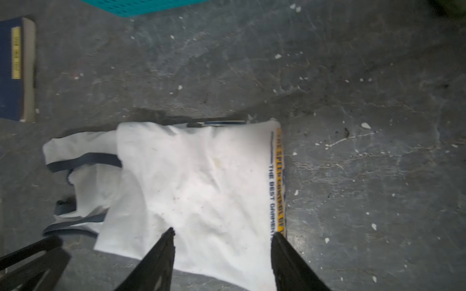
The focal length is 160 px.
required lateral move for the yellow print strip located at (279, 181)	right
the yellow print strip located at (279, 181) depth along approach from the fingertips	0.09m
